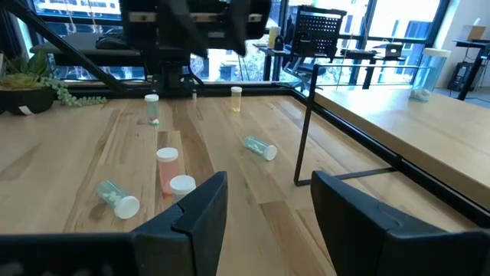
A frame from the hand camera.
left or right the pink bottle: Left
